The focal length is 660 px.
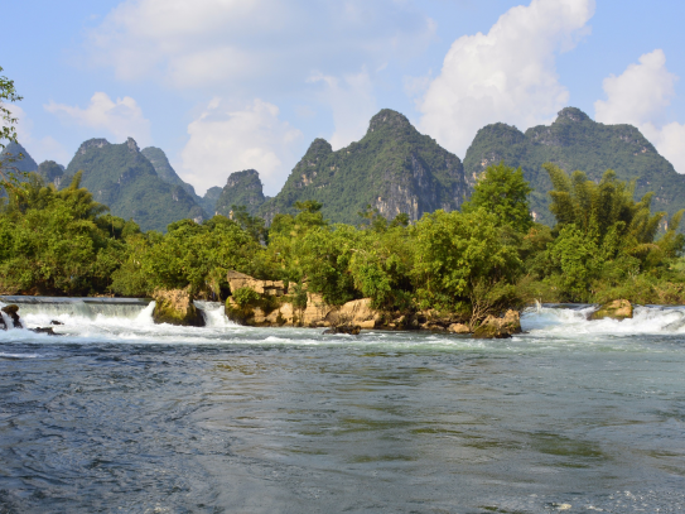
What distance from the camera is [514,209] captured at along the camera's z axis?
4956 centimetres

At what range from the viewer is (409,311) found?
28096mm

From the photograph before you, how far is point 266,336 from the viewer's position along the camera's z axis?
78.4ft

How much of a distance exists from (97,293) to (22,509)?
38.6m

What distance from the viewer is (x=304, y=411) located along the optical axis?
9.05 m

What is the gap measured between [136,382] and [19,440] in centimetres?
499

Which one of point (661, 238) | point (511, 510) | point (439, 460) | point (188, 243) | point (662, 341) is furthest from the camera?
point (661, 238)

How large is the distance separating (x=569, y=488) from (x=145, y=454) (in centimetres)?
389

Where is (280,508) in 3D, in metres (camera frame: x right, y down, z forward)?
(-0.46, 1.85, 4.79)

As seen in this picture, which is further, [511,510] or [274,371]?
[274,371]

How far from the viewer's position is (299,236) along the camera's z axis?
119 ft

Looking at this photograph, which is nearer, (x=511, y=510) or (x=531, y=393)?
(x=511, y=510)

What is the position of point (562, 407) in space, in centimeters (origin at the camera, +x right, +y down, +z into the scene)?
(311, 215, 957)

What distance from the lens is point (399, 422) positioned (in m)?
8.31

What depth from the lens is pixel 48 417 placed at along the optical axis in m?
8.16

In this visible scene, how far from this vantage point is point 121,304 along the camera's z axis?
94.9 feet

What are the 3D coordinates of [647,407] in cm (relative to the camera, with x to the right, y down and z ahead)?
(433, 215, 966)

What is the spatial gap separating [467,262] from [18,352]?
16.5 m

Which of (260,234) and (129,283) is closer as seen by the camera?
(129,283)

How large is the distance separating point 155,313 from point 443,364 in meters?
17.1

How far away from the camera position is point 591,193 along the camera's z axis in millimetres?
48931

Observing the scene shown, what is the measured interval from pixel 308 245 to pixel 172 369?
16.3m

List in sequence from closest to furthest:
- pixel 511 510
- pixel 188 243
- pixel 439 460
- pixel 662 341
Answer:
pixel 511 510 → pixel 439 460 → pixel 662 341 → pixel 188 243
